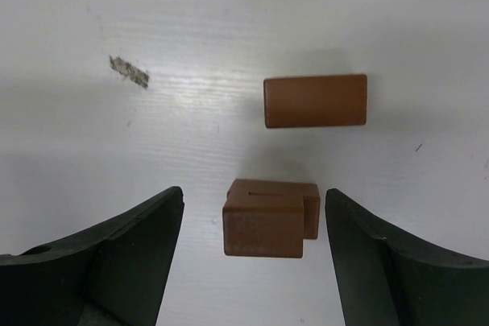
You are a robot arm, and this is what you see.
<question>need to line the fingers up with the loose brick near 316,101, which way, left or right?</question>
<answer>right</answer>
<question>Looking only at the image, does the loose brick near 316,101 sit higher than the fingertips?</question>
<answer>yes</answer>
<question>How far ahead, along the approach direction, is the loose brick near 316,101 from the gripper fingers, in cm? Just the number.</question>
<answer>6.0</answer>
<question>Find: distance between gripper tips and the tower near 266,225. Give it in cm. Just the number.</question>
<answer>3.0</answer>
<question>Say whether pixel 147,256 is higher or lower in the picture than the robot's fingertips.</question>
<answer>lower</answer>
